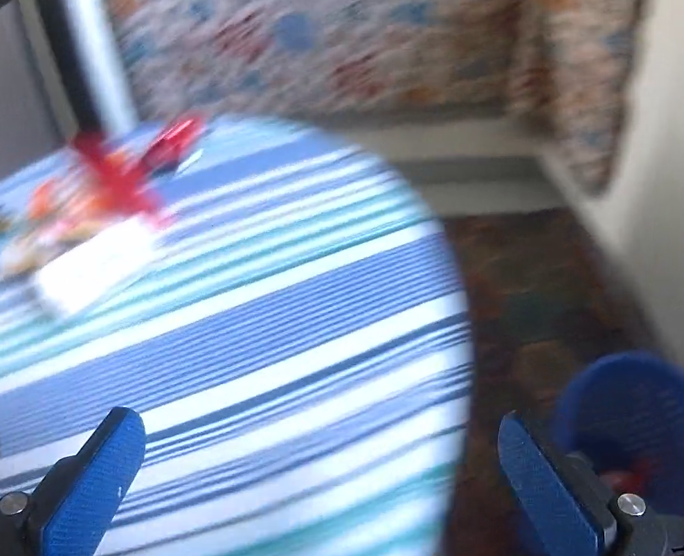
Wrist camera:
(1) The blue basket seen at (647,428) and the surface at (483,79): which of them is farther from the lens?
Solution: surface at (483,79)
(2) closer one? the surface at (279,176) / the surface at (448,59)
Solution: surface at (279,176)
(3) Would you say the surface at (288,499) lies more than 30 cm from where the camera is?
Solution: no
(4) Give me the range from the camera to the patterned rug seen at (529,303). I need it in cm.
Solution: 85.0
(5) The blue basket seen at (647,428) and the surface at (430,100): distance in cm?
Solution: 84.7
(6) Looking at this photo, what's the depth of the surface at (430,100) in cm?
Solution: 97.0
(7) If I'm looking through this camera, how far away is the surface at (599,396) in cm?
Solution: 48.0
